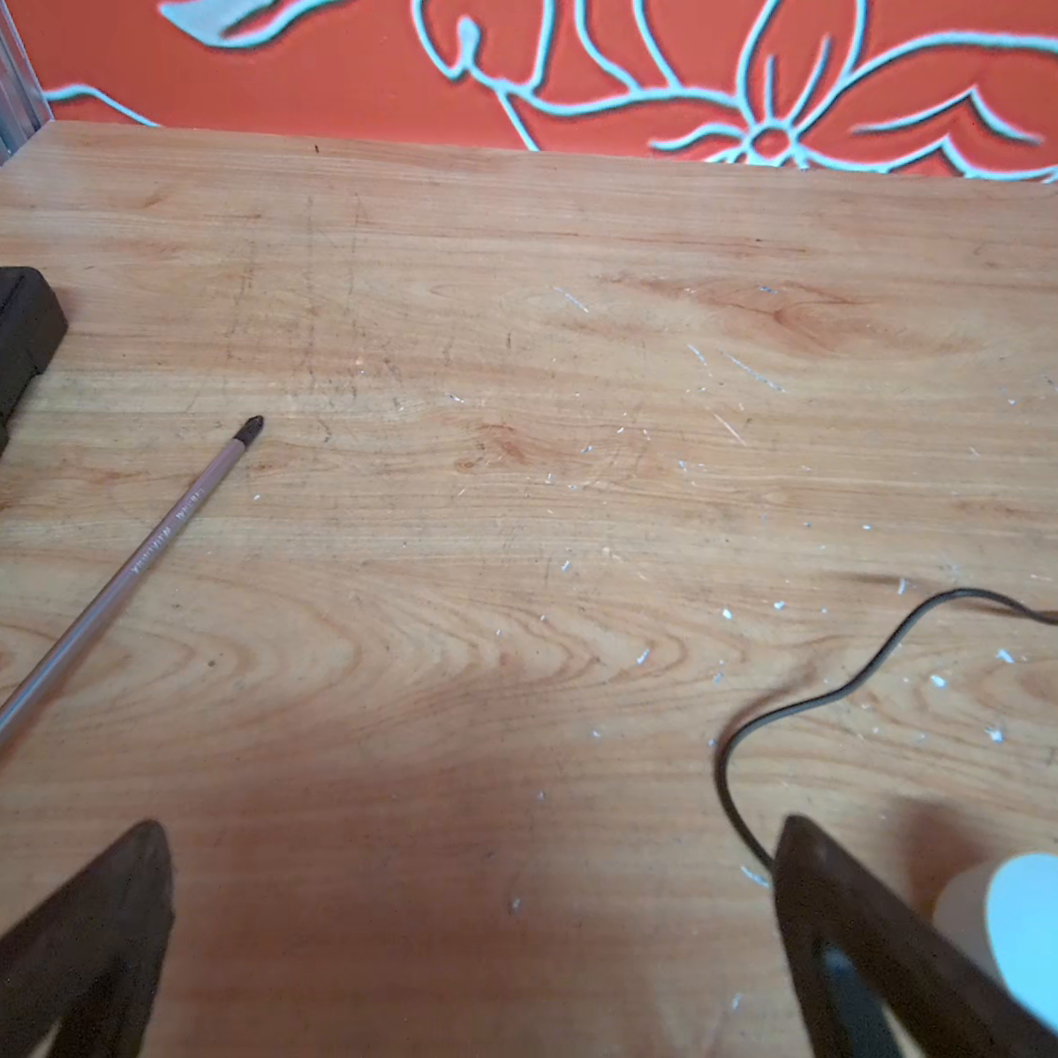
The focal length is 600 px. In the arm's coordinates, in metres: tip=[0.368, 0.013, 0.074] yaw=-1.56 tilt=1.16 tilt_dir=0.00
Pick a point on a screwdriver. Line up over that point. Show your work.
Screwdriver: pixel (52, 661)
Where the gripper would land: (460, 910)
Gap right in the picture ~ -0.118 m
Gap up in the picture ~ 0.056 m
Picture right, in the arm's axes = (cos(yaw), sin(yaw)) = (cos(-1.56), sin(-1.56)) = (0.011, -1.000)
Picture up, in the arm's axes = (-sin(yaw), cos(yaw)) = (1.000, 0.011)
Move = gap right * picture right + gap up * picture up = -0.118 * (0.011, -1.000) + 0.056 * (1.000, 0.011) = (0.055, 0.119) m
New position = tip + move = (0.368, 0.013) + (0.055, 0.119) = (0.423, 0.132) m
Length of the move = sqrt(0.055**2 + 0.119**2) = 0.131 m
Lined up before the move (within 0.02 m)? 0.131 >= 0.02, so no
